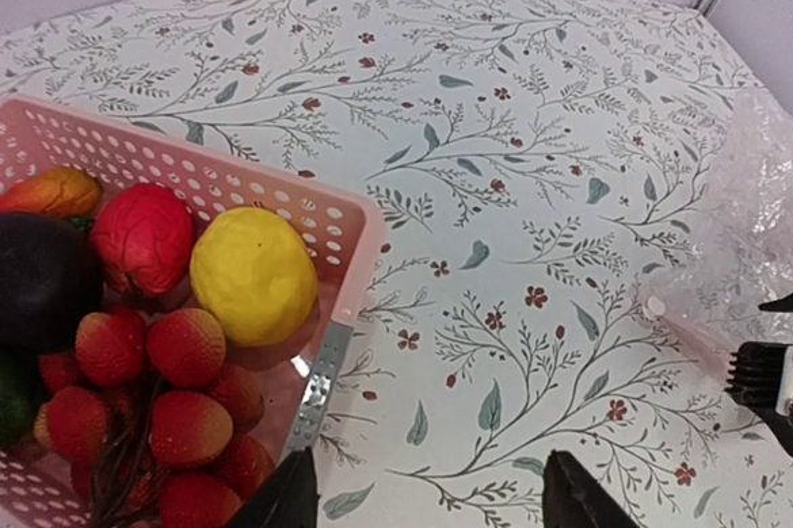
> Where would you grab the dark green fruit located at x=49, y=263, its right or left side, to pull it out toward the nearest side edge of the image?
Left.
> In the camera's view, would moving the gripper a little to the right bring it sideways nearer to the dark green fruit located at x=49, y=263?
No.
